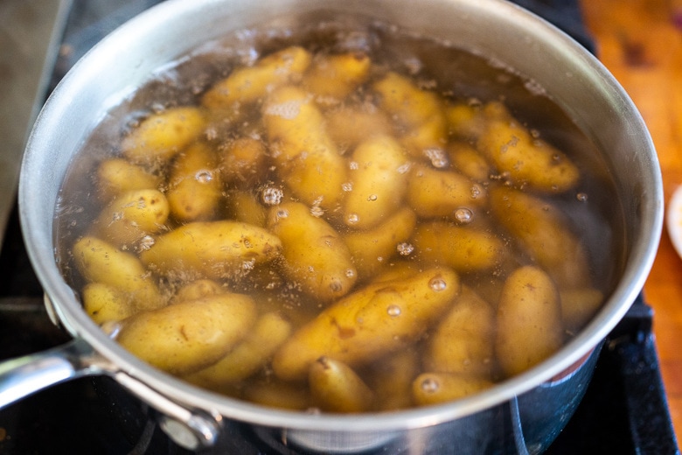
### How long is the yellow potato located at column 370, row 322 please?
88 millimetres.

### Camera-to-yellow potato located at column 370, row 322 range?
411 millimetres.

